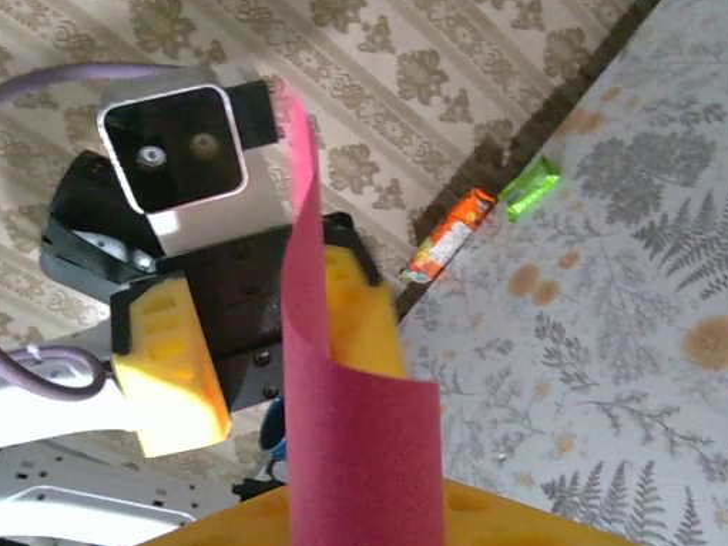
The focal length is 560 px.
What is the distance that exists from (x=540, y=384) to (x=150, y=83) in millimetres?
404

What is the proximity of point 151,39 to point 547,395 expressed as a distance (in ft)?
1.825

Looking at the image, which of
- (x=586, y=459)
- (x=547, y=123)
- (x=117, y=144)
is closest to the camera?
(x=117, y=144)

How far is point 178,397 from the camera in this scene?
0.153 metres

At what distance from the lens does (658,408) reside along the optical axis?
38.4 centimetres

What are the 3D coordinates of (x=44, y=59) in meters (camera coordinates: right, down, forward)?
(-0.346, -0.232, 0.606)

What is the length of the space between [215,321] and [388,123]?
54.7 centimetres

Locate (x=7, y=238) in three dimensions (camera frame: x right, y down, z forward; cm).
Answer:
(-41.0, -3.9, 63.7)

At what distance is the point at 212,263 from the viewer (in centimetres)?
21.3

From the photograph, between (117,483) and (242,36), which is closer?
(117,483)

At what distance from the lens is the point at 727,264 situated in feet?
1.317

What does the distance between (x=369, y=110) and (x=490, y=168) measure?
18.9 centimetres

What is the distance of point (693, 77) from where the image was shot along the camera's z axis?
537 mm

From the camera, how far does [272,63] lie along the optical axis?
660 millimetres

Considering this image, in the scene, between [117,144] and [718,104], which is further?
[718,104]

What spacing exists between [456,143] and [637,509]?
0.509 meters

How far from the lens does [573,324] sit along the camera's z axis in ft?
1.612

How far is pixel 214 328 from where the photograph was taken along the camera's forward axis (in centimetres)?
21.8

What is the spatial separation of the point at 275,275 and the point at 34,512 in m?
0.336

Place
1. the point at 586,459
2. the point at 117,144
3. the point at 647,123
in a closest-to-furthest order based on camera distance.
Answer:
the point at 117,144 < the point at 586,459 < the point at 647,123

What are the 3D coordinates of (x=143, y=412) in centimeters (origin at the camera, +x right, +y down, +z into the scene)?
(-6.4, 4.0, 15.9)

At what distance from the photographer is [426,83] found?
0.707 meters
